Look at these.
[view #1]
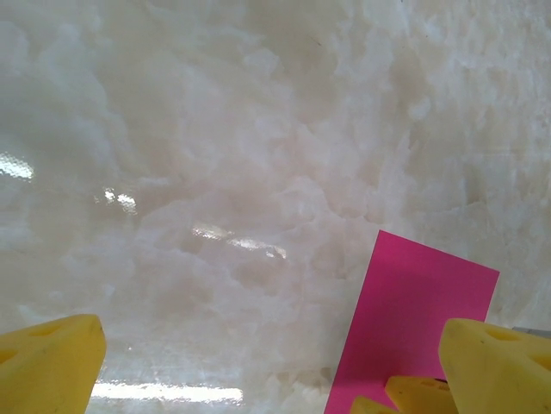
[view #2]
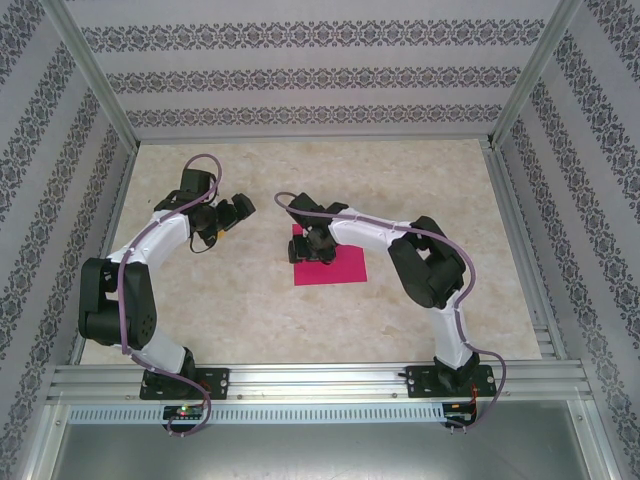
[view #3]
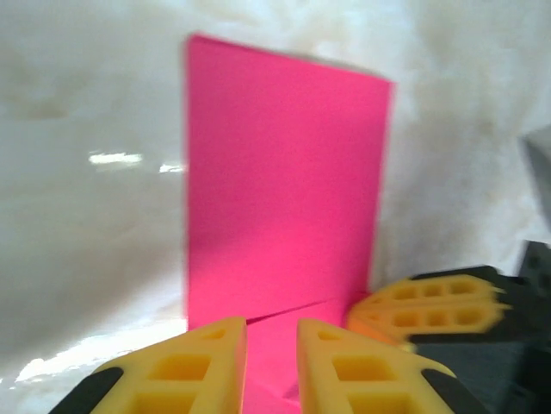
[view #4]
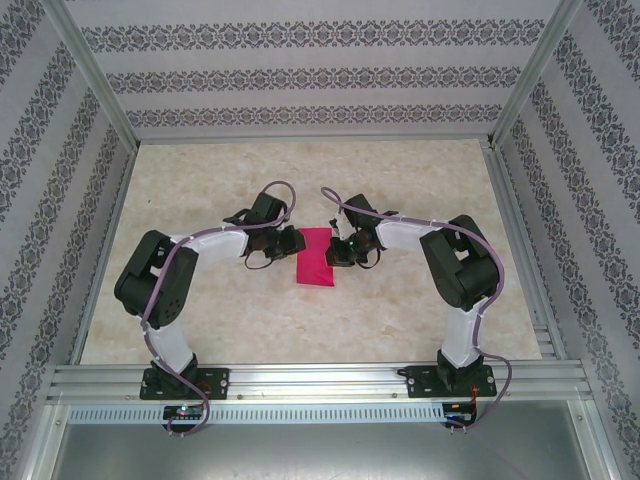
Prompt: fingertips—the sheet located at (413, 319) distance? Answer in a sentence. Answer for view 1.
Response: The distance from the fingertips to the sheet located at (413, 319) is 223 mm.

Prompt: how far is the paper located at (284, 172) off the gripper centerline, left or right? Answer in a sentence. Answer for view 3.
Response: The left/right displacement of the paper located at (284, 172) relative to the tool tip is 4 mm to the right.

